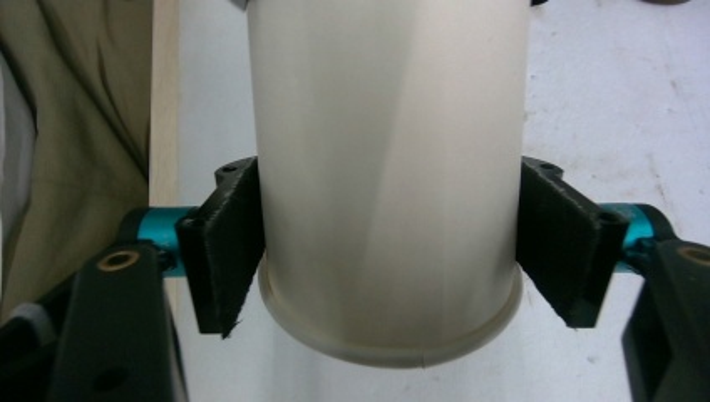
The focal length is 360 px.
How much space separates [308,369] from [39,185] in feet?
0.666

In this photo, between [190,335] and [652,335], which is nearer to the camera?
[652,335]

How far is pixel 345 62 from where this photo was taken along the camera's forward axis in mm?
67

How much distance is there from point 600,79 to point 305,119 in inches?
8.87

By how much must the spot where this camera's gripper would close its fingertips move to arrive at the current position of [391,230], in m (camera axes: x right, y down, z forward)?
(-0.001, -0.002, -0.037)

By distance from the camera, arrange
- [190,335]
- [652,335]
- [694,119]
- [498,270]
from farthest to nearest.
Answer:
[694,119] > [190,335] > [498,270] > [652,335]

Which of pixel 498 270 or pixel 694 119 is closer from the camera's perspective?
pixel 498 270

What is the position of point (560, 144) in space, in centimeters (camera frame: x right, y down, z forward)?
(11.7, -3.2, 20.4)

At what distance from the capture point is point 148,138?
282mm

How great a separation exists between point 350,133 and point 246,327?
12.0cm

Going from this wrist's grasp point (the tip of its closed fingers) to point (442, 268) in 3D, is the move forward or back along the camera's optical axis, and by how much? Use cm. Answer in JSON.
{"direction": "back", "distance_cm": 3.4}

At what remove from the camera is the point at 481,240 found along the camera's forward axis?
0.081 metres

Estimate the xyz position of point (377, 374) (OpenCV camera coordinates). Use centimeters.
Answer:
(1.1, 7.7, 16.2)

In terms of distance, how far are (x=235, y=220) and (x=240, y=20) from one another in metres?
0.150

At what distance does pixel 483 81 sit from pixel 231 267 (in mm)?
67

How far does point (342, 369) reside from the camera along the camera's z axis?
0.160 meters

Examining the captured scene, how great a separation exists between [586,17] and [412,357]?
25.3 cm

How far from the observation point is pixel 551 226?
0.086 metres

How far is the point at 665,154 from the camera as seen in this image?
21.4 centimetres

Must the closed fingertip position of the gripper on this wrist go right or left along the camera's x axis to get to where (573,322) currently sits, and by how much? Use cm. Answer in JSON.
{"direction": "right", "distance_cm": 4.1}

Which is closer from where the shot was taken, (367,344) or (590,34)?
(367,344)

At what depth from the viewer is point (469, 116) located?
2.84 inches

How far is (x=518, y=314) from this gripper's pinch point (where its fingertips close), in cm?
10.8

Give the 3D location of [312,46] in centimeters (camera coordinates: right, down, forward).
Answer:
(-0.8, -2.9, 6.8)

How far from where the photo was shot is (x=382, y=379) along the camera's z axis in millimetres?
161

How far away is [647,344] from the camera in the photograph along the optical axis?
0.066 meters

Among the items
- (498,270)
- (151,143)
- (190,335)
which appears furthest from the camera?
(151,143)
